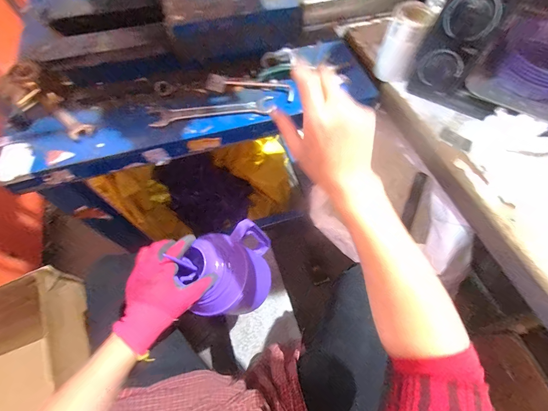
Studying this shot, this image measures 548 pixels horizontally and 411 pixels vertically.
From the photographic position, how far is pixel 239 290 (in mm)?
470

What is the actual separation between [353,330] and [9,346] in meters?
1.048

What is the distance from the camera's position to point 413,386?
0.798ft

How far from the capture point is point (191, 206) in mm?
1047

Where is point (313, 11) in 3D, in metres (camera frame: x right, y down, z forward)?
(0.074, -0.360, 0.502)

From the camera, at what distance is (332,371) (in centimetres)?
46.2

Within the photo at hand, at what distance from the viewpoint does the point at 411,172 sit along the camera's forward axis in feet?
2.297

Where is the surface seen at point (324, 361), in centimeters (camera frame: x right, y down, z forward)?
(9.3, 28.6, 48.2)

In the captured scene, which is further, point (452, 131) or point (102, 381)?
point (452, 131)

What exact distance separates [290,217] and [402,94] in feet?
1.675

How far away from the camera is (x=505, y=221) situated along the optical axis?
1.258 ft

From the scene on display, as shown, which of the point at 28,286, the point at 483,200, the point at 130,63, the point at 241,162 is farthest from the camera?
the point at 241,162

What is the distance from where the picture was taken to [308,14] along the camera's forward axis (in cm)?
50.5

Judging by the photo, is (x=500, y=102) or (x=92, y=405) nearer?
(x=92, y=405)

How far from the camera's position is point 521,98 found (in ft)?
1.451

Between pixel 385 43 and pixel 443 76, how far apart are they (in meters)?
0.118

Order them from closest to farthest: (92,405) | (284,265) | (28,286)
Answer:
(92,405) < (28,286) < (284,265)

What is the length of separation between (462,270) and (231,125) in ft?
2.328

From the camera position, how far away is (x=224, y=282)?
0.450 meters

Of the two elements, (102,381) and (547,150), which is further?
(547,150)

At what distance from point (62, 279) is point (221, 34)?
2.105ft

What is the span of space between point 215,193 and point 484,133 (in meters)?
0.846

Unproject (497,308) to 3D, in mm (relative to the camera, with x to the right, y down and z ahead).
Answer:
(695, 322, 808)
